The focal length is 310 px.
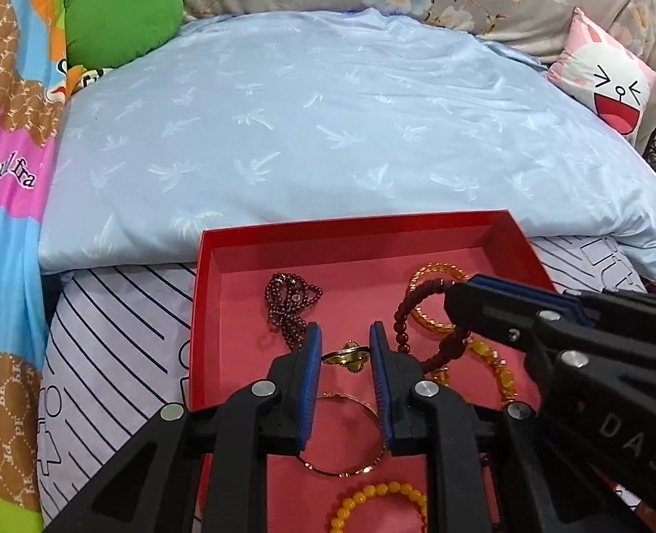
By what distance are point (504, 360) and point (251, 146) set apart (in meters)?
0.279

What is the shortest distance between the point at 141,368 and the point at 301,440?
169mm

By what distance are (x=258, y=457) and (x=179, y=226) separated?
185 millimetres

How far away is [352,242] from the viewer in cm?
21.9

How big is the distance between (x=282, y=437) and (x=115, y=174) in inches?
11.18

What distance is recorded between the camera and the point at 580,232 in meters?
0.261

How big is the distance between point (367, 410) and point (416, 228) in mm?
133

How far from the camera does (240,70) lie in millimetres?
384

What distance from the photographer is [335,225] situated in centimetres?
20.4

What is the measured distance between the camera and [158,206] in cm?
21.3

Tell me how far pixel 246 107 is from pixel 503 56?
0.867 m

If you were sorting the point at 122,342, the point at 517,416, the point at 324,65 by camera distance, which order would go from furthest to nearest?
the point at 324,65
the point at 122,342
the point at 517,416

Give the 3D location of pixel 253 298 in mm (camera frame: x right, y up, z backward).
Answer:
(-53, -23, -215)

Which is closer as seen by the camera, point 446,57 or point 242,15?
point 446,57

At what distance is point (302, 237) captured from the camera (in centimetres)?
20.7

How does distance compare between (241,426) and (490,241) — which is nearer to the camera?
(241,426)

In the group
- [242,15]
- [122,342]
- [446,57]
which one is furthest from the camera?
[242,15]

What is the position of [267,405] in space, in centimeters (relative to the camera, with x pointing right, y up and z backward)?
(-1.6, -3.7, -7.5)

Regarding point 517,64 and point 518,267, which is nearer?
point 518,267

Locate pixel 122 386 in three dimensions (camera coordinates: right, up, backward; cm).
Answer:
(-14.7, -8.6, -16.9)

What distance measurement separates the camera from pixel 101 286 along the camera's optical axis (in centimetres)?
21.1

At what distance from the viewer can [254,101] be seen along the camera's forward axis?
31.8cm

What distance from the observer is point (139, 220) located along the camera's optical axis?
7.98 inches
